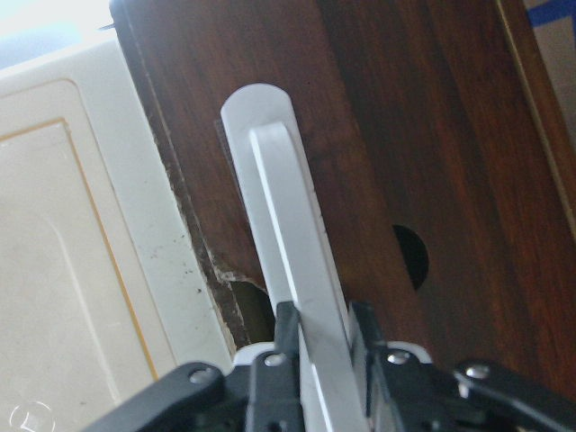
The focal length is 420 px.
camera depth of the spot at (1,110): 208 mm.
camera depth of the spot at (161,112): 182 mm.
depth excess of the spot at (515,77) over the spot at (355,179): 41 mm.
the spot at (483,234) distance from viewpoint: 220 mm.
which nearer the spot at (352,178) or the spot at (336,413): The spot at (336,413).
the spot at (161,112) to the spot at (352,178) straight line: 87 mm.
